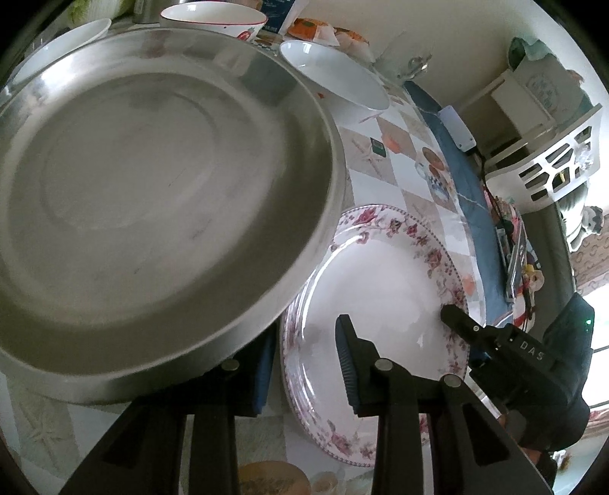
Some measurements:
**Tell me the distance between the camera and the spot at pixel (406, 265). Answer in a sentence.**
In this image, the depth of the spot at pixel (406, 265) is roughly 18.0 centimetres.

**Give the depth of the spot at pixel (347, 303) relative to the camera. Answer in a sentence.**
From where the picture was taken, the spot at pixel (347, 303) is about 14.7 centimetres away.

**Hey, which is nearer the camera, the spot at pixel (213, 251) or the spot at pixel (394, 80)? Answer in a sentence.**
Out of the spot at pixel (213, 251) and the spot at pixel (394, 80), closest to the camera is the spot at pixel (213, 251).

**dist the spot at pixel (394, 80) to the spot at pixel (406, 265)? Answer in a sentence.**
The Euclidean distance from the spot at pixel (394, 80) to the spot at pixel (406, 265) measures 43.9 centimetres.

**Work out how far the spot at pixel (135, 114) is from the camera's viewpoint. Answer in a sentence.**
The spot at pixel (135, 114) appears at a camera distance of 9.4 centimetres.

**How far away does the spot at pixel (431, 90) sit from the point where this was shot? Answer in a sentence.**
The estimated depth of the spot at pixel (431, 90) from the camera is 44.3 centimetres.

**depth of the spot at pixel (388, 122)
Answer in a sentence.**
Along the camera's viewing axis, the spot at pixel (388, 122) is 26.6 centimetres out.

